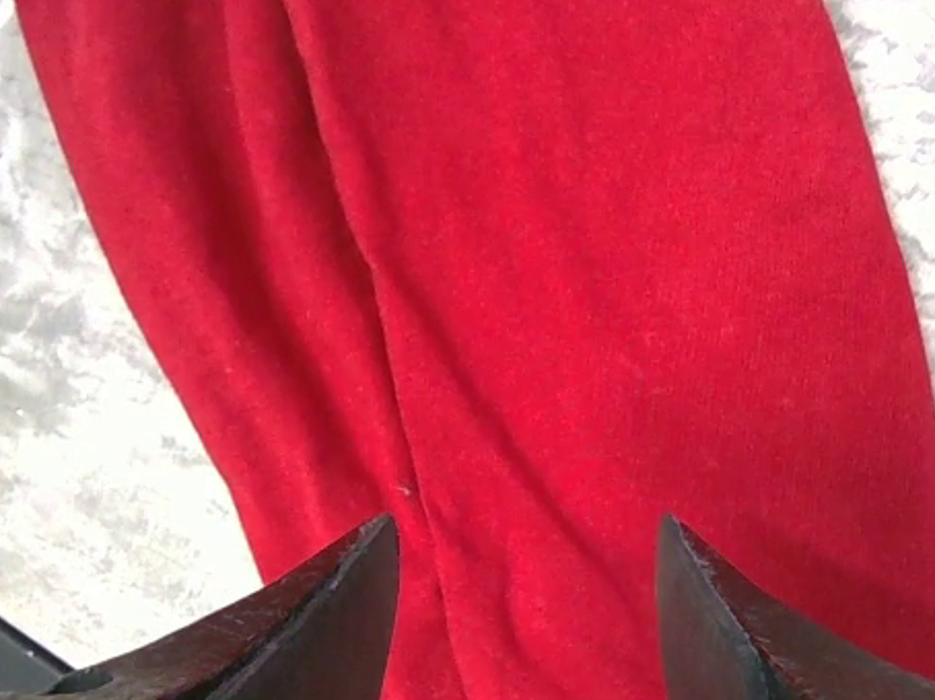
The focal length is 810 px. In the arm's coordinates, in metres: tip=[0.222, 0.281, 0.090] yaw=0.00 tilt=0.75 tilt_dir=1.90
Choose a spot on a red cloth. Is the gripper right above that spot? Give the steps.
Red cloth: at (501, 248)
Where the gripper would land: (610, 465)
Offset right in the picture ≈ -0.029 m
Offset up in the picture ≈ 0.056 m
Picture right, in the arm's axes = (cos(yaw), sin(yaw)) = (cos(0.00), sin(0.00)) = (1.000, 0.000)
Picture up, in the arm's axes = (-sin(yaw), cos(yaw)) = (0.000, 1.000)
Move = offset right × picture right + offset up × picture up = -0.029 × (1.000, 0.000) + 0.056 × (0.000, 1.000) = (-0.029, 0.056) m
New position = tip + move = (0.222, 0.281) + (-0.029, 0.056) = (0.193, 0.337) m
Length of the move = √((-0.029)² + 0.056²) = 0.063 m
Lined up (within 0.02 m)? 0.063 ≥ 0.02, so no
